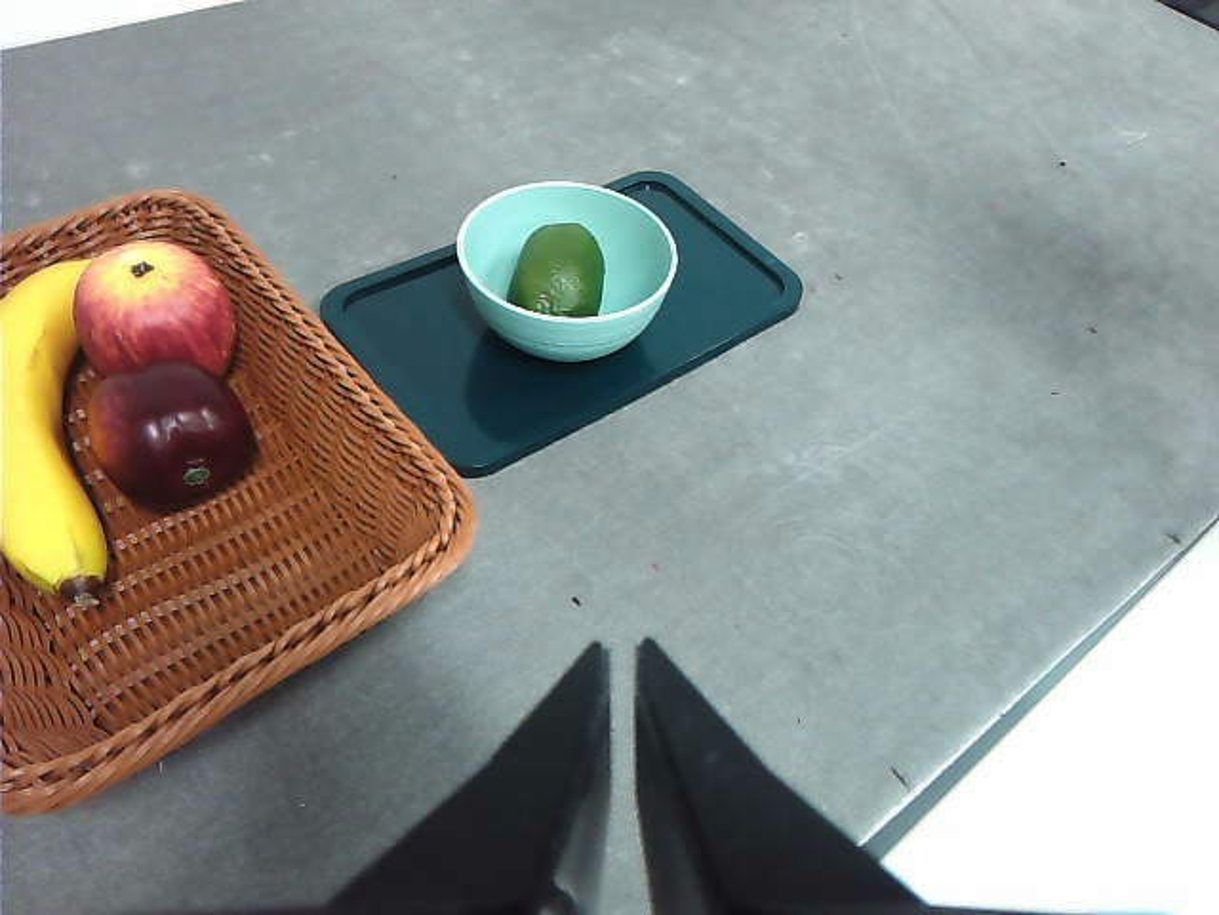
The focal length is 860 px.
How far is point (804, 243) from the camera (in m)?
0.587
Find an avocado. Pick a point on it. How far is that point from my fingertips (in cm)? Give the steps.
Where the fingertips would meet: at (630, 666), depth ≈ 12.3 cm
Avocado: at (557, 267), depth ≈ 47.4 cm
Ahead = object depth − fingertip depth = 47.4 − 12.3 = 35.1 cm
Right of the fingertips ≈ -3.8 cm
Down from the fingertips ≈ -13.4 cm
Straight-line distance = √(ahead² + right² + down²) = √(35.1² + (-3.8)² + (-13.4)²) = 37.8 cm
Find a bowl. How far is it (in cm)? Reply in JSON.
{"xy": [639, 315], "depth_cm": 46.0}
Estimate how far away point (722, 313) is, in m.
0.529
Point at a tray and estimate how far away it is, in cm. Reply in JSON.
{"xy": [724, 286], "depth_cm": 54.5}
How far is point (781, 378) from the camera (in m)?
0.505
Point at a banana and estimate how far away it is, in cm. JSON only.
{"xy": [35, 448], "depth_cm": 37.2}
